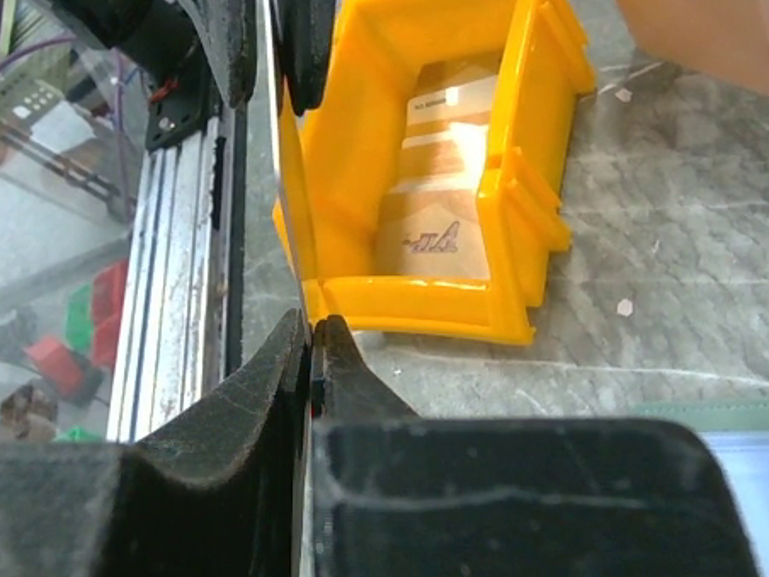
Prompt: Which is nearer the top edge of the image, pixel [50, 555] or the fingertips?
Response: the fingertips

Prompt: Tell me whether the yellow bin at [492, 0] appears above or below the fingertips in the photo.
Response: above

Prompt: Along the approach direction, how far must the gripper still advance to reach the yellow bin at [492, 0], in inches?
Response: 8.8

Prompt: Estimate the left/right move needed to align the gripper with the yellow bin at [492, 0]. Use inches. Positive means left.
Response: -3.1

